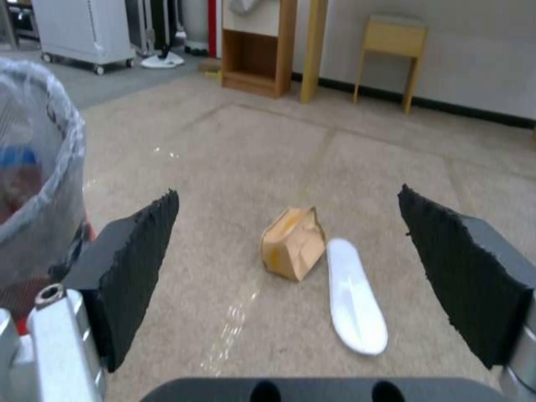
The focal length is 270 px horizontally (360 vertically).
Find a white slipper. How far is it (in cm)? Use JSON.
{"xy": [360, 325], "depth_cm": 53.2}
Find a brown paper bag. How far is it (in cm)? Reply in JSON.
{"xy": [293, 243], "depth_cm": 61.7}
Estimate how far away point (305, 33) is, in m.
1.92
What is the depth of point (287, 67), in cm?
179.8
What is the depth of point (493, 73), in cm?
164.5
